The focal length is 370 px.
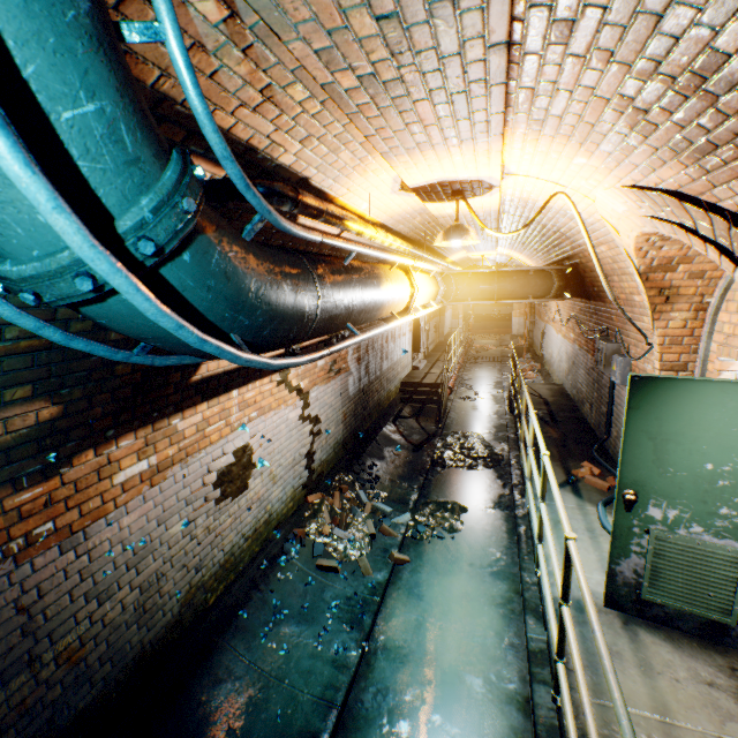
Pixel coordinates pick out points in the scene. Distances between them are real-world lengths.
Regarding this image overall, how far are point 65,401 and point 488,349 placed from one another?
21786 mm

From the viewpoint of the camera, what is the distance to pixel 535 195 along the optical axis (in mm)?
4012

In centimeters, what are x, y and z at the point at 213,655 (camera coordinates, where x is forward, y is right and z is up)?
(353, -149, -274)

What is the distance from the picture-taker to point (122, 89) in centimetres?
77

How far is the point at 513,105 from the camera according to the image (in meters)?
2.15

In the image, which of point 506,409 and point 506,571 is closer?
point 506,571

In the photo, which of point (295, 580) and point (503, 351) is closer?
point (295, 580)

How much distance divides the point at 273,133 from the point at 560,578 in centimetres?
352

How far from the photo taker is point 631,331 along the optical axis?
5.07 metres

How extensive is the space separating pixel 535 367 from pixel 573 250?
10051mm

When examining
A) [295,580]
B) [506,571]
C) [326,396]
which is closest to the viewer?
[295,580]

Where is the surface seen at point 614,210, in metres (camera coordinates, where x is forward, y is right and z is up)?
(3.06, 2.03, 1.32)

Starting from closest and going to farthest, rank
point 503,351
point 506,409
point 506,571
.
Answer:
1. point 506,571
2. point 506,409
3. point 503,351

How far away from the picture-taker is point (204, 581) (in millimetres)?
3713

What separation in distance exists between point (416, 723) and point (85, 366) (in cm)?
403

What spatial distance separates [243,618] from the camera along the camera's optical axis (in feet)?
12.9

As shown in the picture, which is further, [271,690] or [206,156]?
[271,690]

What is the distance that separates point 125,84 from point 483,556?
6.03 meters

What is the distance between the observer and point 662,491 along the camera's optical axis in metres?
2.88

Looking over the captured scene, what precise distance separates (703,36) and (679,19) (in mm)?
114

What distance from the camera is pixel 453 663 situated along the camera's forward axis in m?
3.83

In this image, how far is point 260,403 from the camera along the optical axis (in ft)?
14.6

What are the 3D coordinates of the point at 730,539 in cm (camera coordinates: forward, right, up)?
(273, 268, -126)
